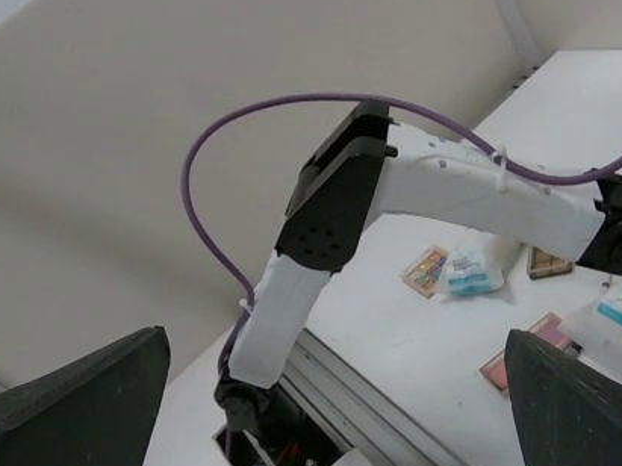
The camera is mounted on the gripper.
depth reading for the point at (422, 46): 104.5 cm.
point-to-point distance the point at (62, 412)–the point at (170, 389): 91.1 cm.
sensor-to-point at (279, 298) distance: 55.5 cm.
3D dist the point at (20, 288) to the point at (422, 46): 74.7 cm.
